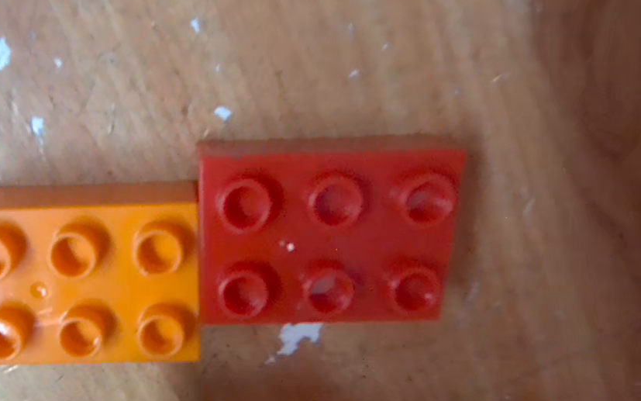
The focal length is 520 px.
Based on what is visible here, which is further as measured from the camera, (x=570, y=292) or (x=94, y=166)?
(x=570, y=292)

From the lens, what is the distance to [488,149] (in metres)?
0.13

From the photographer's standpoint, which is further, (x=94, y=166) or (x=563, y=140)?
(x=563, y=140)

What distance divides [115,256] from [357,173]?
48 mm

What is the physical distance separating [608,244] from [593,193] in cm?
1.3

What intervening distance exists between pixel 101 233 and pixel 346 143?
0.05m

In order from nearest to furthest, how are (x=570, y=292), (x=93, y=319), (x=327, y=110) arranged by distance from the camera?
(x=93, y=319)
(x=327, y=110)
(x=570, y=292)

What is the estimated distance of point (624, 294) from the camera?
0.482 ft

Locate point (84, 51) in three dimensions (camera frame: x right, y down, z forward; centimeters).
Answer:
(-4.8, -2.9, 10.3)

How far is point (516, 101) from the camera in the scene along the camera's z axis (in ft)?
0.42

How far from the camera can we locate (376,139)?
0.390 feet

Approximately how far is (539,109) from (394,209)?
0.04 meters

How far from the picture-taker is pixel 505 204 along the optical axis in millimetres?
134

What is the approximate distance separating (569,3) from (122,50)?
8.9cm

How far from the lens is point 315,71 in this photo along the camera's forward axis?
11.7cm

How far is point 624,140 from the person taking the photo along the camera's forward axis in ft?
0.45

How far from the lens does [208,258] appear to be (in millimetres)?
99

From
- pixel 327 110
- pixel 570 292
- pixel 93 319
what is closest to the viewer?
pixel 93 319

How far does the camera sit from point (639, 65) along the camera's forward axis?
13.4 centimetres

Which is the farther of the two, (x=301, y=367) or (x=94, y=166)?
(x=301, y=367)

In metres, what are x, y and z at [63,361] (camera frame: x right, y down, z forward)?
(-0.052, 0.030, 0.095)

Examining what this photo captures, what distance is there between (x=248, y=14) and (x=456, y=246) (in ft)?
0.22

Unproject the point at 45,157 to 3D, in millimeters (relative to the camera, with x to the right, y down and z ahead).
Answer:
(-60, -10, 105)
